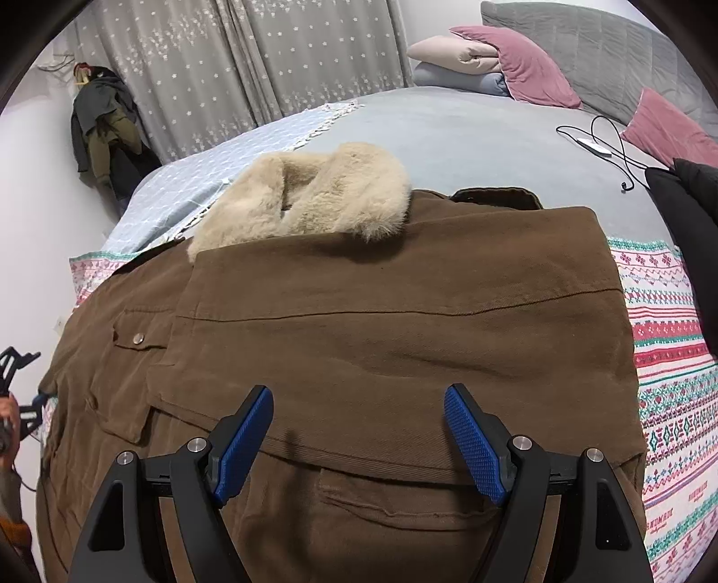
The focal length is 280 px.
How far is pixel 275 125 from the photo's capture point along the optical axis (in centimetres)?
88.1

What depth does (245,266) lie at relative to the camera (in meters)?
0.23

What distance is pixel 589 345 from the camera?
12.7cm

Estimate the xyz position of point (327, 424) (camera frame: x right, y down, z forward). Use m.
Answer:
(-0.017, 0.060, 0.138)

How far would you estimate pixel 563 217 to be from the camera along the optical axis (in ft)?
0.58

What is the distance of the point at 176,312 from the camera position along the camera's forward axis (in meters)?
0.21

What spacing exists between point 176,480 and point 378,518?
96 millimetres

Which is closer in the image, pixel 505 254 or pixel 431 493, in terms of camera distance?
pixel 431 493

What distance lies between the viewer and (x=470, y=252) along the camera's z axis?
193mm

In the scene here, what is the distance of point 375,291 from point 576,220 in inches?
7.29

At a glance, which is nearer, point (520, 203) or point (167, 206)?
point (520, 203)

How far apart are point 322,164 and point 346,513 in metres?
0.33

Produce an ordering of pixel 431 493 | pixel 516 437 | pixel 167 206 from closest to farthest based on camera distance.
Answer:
1. pixel 516 437
2. pixel 431 493
3. pixel 167 206

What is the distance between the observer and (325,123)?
0.72m

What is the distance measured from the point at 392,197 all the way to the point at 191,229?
38.9 centimetres

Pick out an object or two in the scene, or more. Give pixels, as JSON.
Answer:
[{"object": "patterned blanket", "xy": [673, 349]}]

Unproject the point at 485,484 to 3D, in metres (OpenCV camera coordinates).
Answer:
(0.038, 0.053, 0.066)

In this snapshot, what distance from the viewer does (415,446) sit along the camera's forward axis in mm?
126
